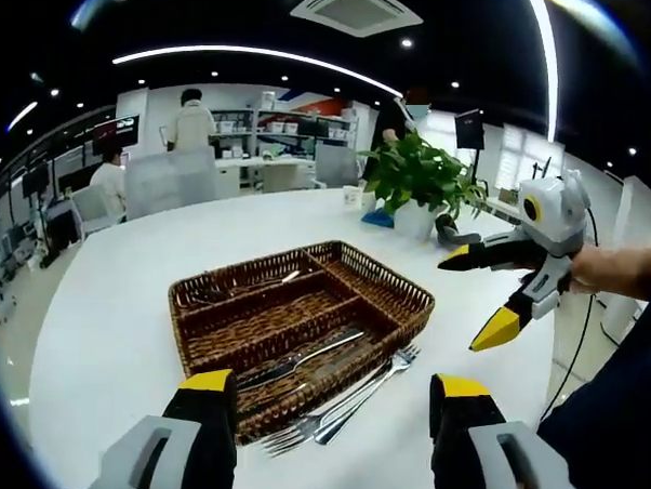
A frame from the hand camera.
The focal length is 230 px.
From the camera's viewpoint, the closer of the point at 208,115 and the point at 363,75 is the point at 208,115.
The actual distance between the point at 225,139 and the point at 466,98 is close to 463 centimeters.
Looking at the point at 225,139 and the point at 310,447, the camera sits closer to the point at 310,447.
The point at 294,413 appears at a camera distance of 18 centimeters.
The point at 466,98 sits 297 centimeters from the camera.
Relative to the camera, the point at 278,116 sits at a depth of 406 centimeters.
